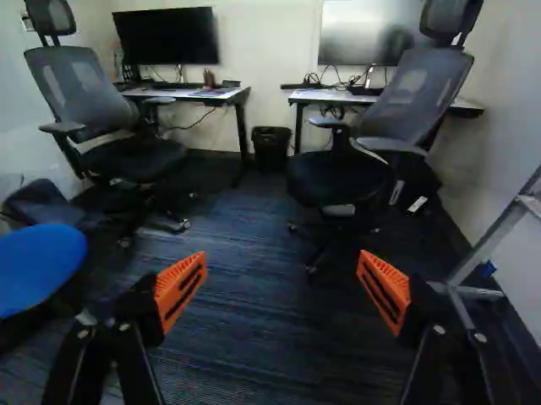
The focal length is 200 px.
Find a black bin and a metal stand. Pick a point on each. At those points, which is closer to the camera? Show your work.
Black bin: at (271, 150), depth ≈ 194.4 cm
Metal stand: at (495, 237), depth ≈ 74.8 cm
Comparison: 74.8 < 194.4
Answer: metal stand
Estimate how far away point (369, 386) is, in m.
0.77
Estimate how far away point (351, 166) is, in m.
1.03
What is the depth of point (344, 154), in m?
1.13
